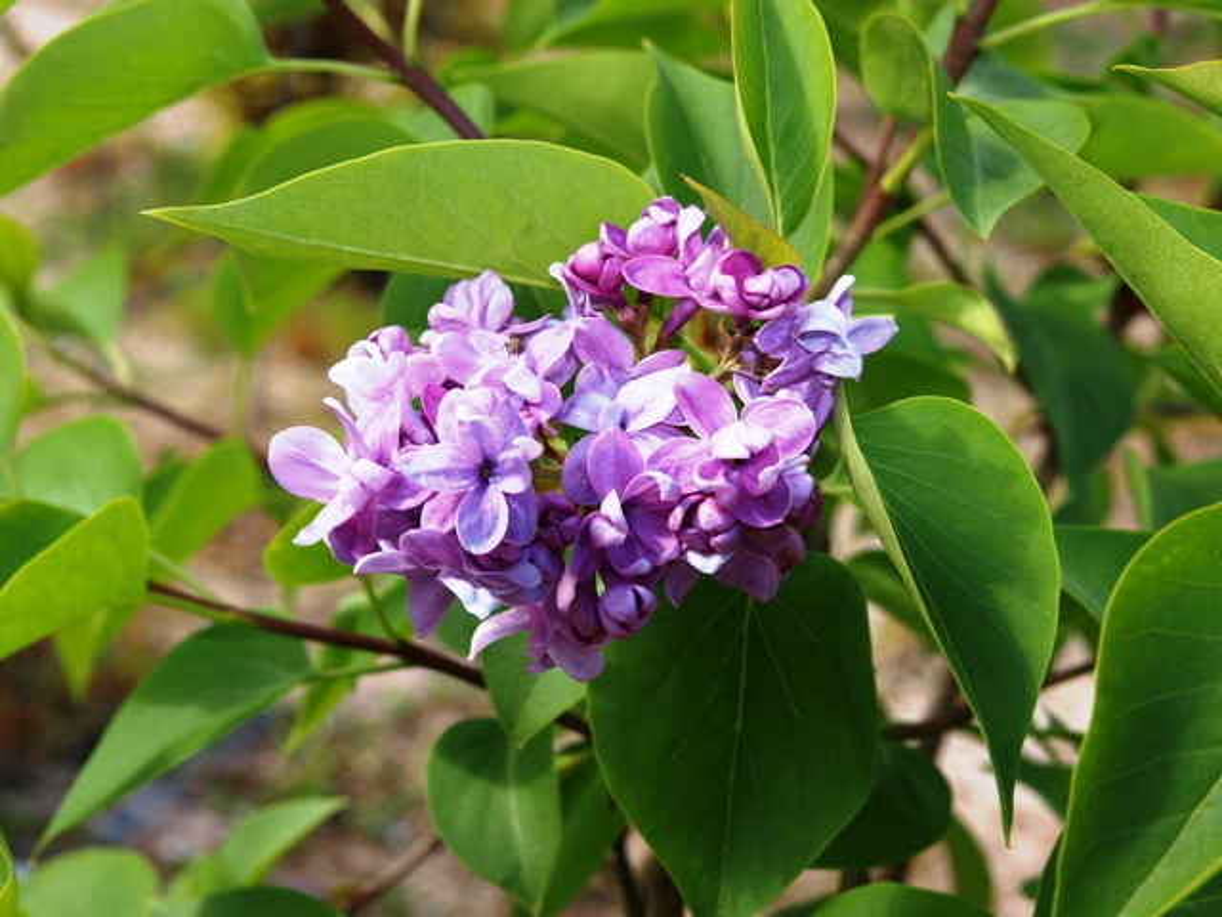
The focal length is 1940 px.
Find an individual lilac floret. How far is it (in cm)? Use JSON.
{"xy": [741, 451], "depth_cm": 23.4}
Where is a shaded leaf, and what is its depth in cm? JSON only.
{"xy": [436, 209], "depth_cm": 26.5}
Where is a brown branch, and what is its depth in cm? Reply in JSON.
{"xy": [359, 644], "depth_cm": 34.0}
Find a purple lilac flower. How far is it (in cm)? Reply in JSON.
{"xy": [821, 341], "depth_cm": 24.9}
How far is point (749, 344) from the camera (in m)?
0.26
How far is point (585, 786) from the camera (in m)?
0.36
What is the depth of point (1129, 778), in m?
0.23
